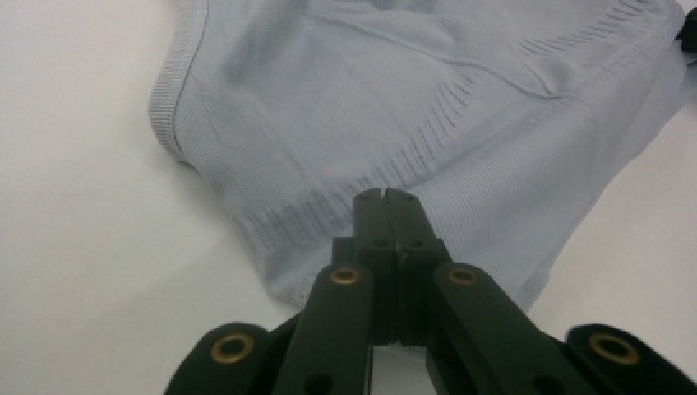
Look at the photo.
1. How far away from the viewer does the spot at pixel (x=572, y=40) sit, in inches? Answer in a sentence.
It's about 8.1 inches away.
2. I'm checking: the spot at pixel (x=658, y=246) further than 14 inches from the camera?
no
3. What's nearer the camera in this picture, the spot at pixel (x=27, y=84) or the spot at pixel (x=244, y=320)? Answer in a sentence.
That would be the spot at pixel (x=244, y=320).
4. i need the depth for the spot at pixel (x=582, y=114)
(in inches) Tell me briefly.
Somewhere near 7.0 inches.
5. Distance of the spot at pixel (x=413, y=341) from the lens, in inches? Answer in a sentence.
I'd say 3.1 inches.
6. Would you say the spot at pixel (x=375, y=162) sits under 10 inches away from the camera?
yes
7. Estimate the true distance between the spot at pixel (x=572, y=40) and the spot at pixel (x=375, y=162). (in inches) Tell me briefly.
Approximately 6.2 inches.
